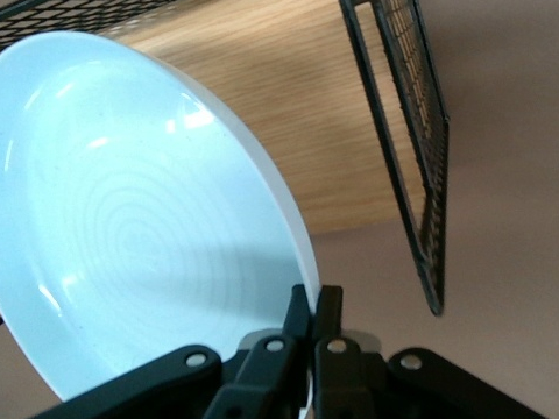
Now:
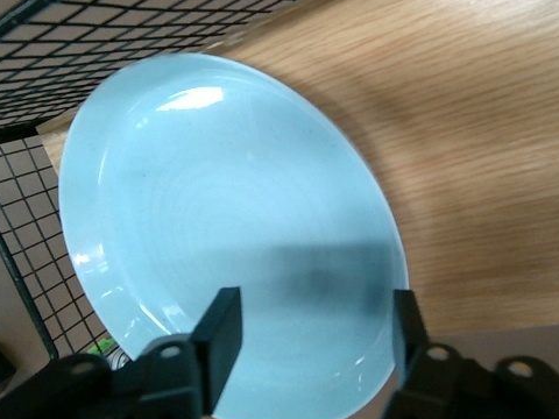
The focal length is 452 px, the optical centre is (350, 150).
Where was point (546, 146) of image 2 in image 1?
[344, 110]
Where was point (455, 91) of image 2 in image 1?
[287, 72]
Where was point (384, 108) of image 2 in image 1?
[241, 82]
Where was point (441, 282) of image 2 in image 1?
hidden
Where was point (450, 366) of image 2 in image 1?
on the gripper
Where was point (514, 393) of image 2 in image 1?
on the gripper
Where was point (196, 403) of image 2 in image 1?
on the gripper
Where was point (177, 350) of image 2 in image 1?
on the gripper
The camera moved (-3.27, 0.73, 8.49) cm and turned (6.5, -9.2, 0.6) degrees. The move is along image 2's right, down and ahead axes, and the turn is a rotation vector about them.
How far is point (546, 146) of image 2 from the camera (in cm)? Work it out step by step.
Same point in image 1: (344, 110)
Lens distortion: small
With the camera's turn undone = (344, 110) rotated by (-6.5, 9.2, -0.6) degrees = (417, 161)
Parallax in x = 417 - 546 = -129 px
Pixels from centre = 417 - 350 = 67 px
Depth = (focal length * move right - pixels from centre * move ahead) / parallax = (452 * (-3.27) - 67 * 8.49) / (-129) = (-1478.04 - 568.83) / (-129) = -2046.87 / (-129) = 15.9 cm
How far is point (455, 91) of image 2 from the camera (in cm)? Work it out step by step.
Same point in image 1: (287, 72)
Lens distortion: small
With the camera's turn undone = (287, 72) rotated by (-6.5, 9.2, -0.6) degrees = (360, 125)
Parallax in x = 360 - 455 = -95 px
Pixels from centre = 360 - 350 = 10 px
Depth = (focal length * move right - pixels from centre * move ahead) / parallax = (452 * (-3.27) - 10 * 8.49) / (-95) = (-1478.04 - 84.9) / (-95) = -1562.94 / (-95) = 16.5 cm
